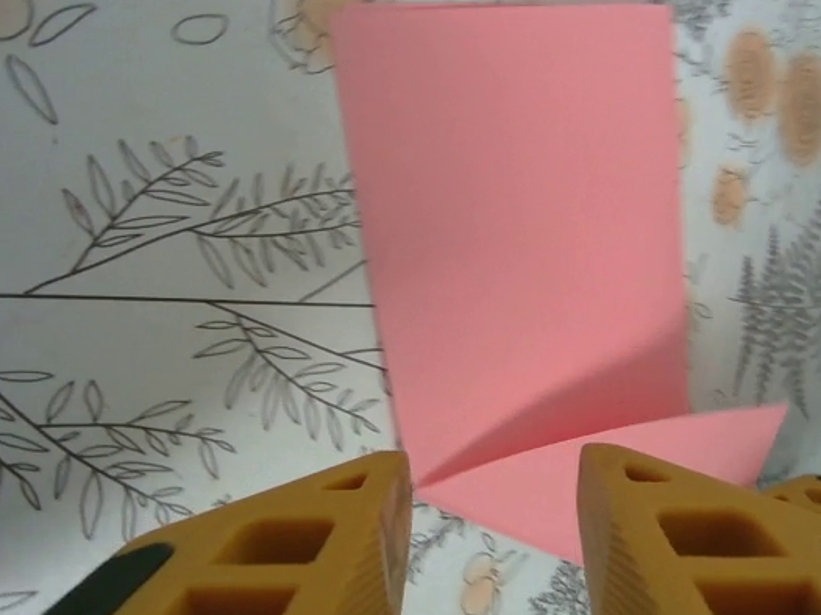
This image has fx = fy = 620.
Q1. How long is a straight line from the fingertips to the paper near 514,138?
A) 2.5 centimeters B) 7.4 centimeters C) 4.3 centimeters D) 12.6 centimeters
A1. B) 7.4 centimeters

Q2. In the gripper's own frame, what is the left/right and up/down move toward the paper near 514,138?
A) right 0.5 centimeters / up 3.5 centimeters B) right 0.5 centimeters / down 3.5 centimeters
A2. A) right 0.5 centimeters / up 3.5 centimeters

